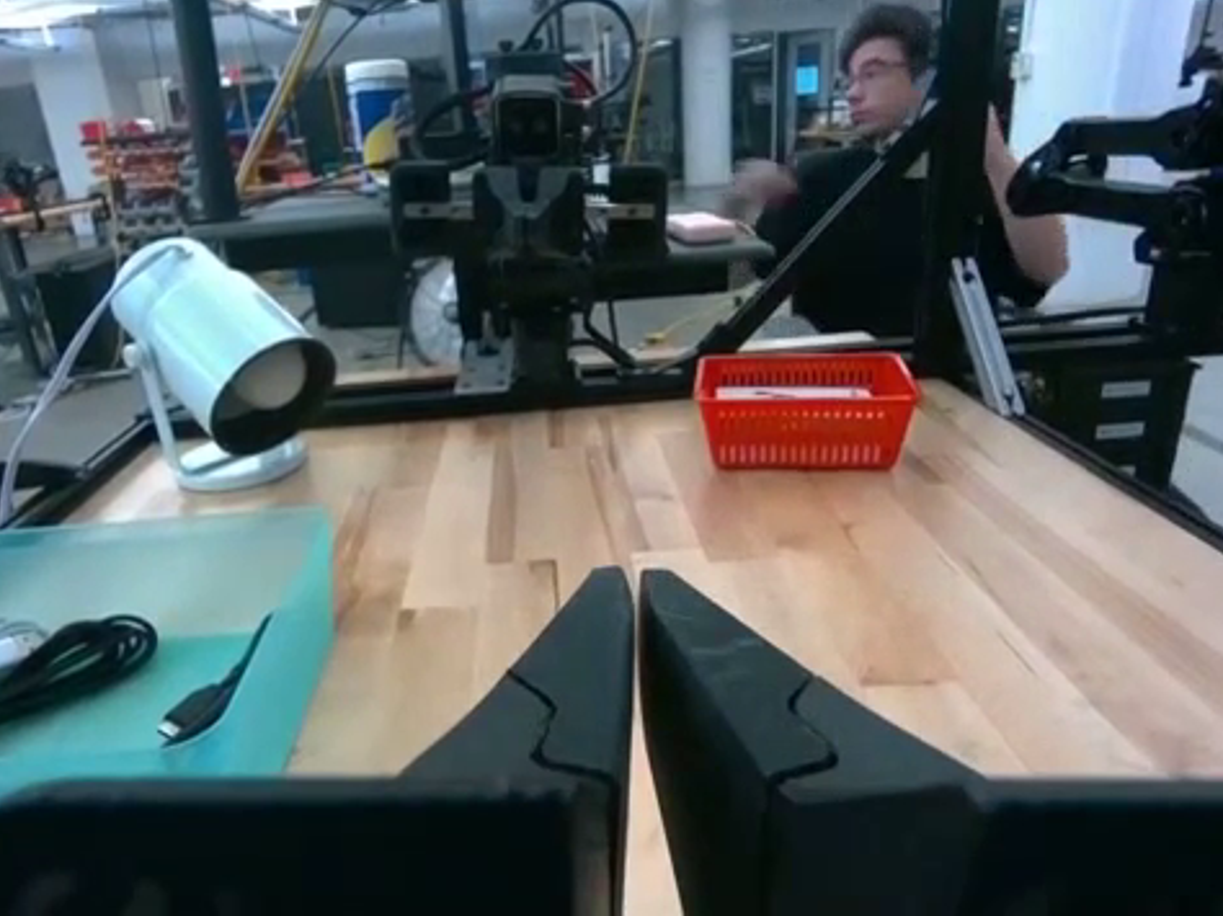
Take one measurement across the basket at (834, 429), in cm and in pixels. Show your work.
True span: about 16.3 cm
Edges: (700, 411), (912, 411)
Span in the image = 912 - 700 = 212 px
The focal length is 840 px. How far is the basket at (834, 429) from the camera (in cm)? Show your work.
Distance from the camera = focal length * true span / span in the image = 840 * 16.3 / 212 = 64.6 cm
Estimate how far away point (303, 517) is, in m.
0.481
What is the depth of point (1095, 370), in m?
0.922
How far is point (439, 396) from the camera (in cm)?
87.7
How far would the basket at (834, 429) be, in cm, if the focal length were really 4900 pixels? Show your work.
Distance from the camera = focal length * true span / span in the image = 4900 * 16.3 / 212 = 376.7 cm
